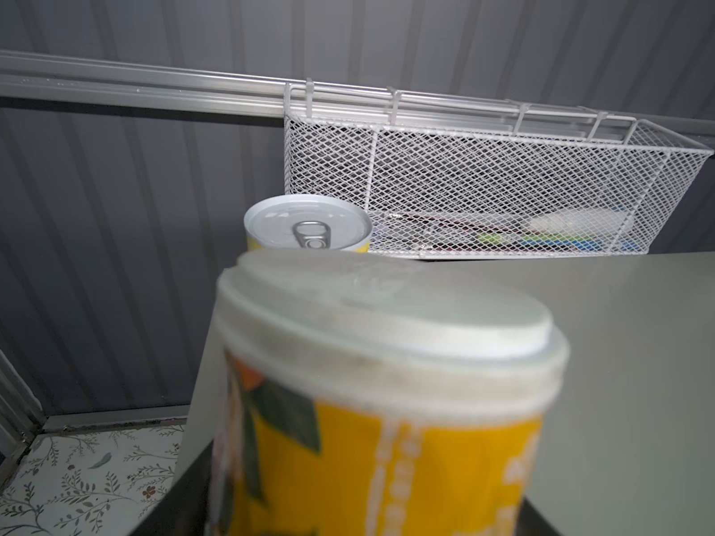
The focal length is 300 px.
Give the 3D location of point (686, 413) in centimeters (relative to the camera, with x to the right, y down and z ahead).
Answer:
(17.9, 7.5, 17.6)

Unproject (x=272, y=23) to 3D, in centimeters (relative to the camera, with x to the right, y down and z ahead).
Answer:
(-7.8, -20.9, 27.2)

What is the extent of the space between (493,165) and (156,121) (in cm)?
31.9

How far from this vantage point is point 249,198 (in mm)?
352

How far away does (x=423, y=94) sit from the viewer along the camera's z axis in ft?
1.045

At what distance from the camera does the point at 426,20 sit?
0.971 ft

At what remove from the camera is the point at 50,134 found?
0.277 m

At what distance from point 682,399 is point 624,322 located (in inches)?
2.53

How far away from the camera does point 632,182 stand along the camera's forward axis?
0.285 m

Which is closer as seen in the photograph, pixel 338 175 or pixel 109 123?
pixel 338 175

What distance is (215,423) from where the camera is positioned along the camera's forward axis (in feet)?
0.448

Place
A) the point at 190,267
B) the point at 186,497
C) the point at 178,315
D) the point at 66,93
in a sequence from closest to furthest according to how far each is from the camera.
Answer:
the point at 186,497, the point at 66,93, the point at 190,267, the point at 178,315

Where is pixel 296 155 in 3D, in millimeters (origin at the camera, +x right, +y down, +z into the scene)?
(-45, -78, 221)

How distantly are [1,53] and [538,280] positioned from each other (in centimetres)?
48.9

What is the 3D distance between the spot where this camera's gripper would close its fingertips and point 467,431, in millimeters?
67

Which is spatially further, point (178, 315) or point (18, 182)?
point (178, 315)

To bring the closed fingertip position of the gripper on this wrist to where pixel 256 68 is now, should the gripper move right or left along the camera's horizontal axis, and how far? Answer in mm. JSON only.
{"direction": "left", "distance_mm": 92}

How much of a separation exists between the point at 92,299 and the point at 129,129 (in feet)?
0.757

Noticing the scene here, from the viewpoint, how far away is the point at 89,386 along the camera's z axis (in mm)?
463

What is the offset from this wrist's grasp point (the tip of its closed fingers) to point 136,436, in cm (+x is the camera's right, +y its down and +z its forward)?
(-34.2, 19.6, 35.8)

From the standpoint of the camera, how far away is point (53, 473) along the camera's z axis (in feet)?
1.307

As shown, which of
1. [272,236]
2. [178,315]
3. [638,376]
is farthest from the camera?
[178,315]

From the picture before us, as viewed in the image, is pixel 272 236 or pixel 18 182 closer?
pixel 272 236

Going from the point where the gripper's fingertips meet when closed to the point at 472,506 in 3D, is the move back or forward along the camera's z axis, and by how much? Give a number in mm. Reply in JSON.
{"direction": "back", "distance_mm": 56}

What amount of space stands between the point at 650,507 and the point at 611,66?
0.410m

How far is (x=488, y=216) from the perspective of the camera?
0.283 m

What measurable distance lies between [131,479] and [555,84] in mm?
723
